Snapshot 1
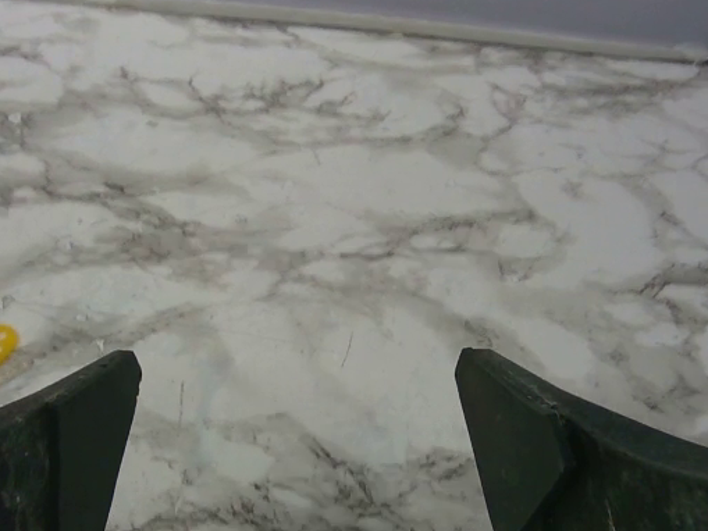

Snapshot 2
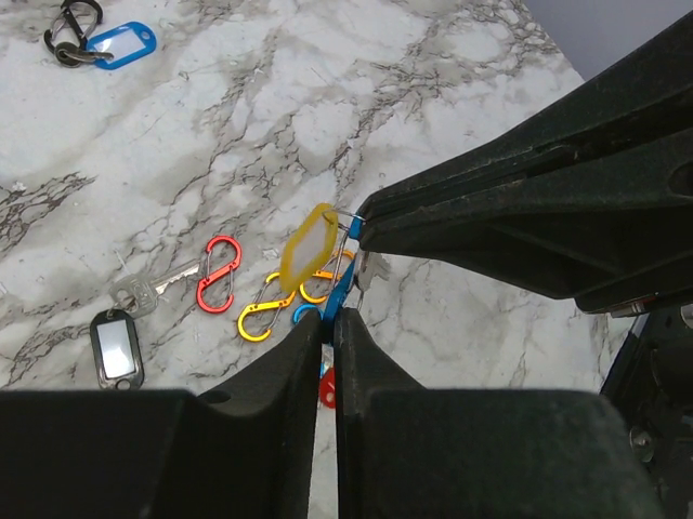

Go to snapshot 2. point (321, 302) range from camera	0.29m
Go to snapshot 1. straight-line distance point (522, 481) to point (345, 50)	0.39m
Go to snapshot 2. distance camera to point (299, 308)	0.28m
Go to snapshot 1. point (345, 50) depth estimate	0.44m
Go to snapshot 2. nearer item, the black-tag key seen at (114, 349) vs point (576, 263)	point (576, 263)
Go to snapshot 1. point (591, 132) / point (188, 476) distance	0.35m
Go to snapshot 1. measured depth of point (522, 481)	0.11m
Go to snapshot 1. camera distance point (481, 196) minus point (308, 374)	0.09m
